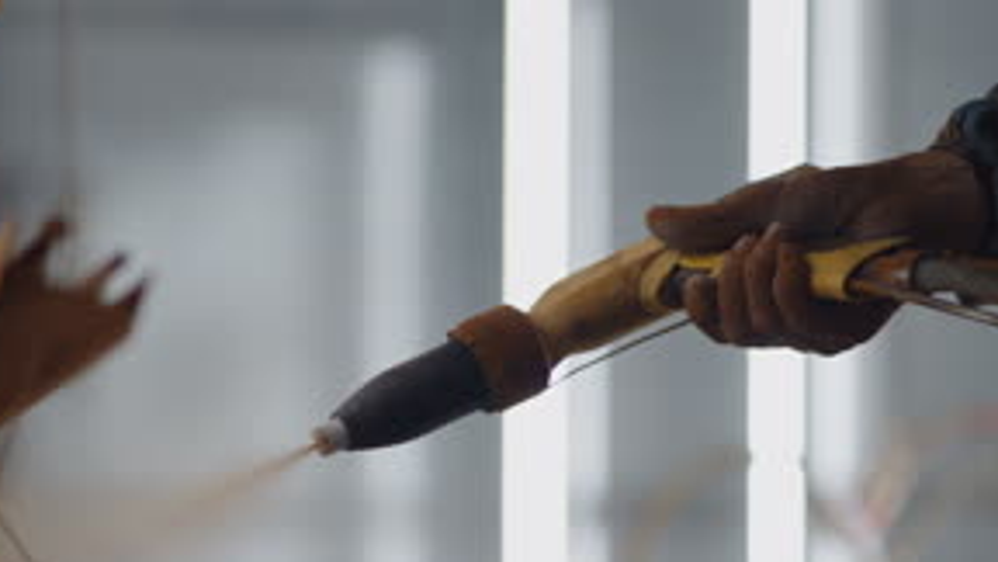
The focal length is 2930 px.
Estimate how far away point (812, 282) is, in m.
1.673
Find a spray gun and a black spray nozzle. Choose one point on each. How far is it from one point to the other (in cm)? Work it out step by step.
Spray gun: at (653, 296), depth ≈ 173.7 cm
Black spray nozzle: at (407, 400), depth ≈ 162.2 cm
Offset across the image ≈ 15.8 cm
Depth offset = 173.7 - 162.2 = 11.5 cm
Straight-line distance = √(offset across the image² + depth offset²) = √(15.8² + 11.5²) = 19.5 cm
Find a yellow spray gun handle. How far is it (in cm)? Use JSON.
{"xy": [819, 265], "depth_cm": 167.3}
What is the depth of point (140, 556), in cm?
178.5
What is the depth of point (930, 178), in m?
1.763
